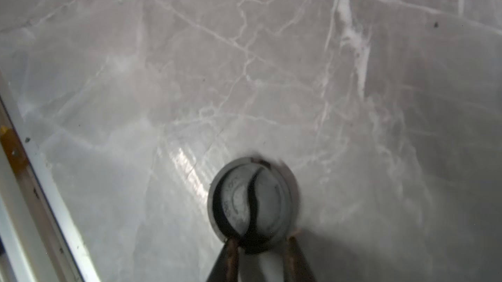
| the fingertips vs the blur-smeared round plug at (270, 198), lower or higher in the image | lower |
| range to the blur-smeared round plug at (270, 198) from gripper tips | 0.019 m |
